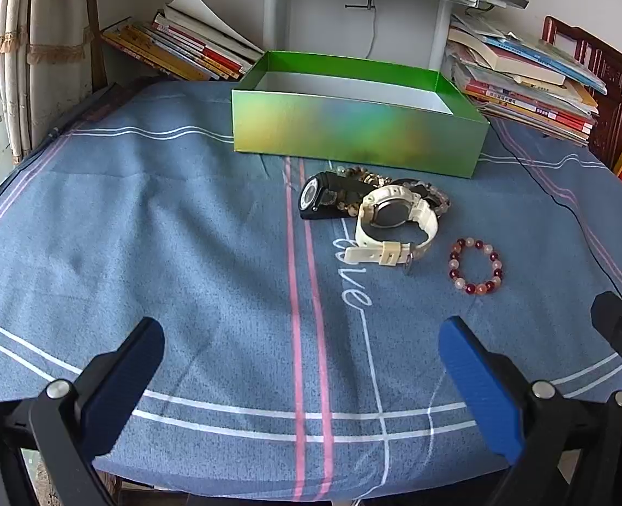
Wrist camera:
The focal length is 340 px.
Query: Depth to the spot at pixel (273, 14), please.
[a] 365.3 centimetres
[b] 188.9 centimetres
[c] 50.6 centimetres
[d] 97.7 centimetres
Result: c
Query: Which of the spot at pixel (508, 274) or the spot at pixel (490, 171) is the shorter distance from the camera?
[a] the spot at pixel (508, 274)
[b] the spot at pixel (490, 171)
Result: a
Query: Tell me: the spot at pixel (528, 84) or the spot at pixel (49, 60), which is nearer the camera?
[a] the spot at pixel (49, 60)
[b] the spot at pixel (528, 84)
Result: a
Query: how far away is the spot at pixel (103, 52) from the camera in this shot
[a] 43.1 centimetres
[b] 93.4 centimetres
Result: a
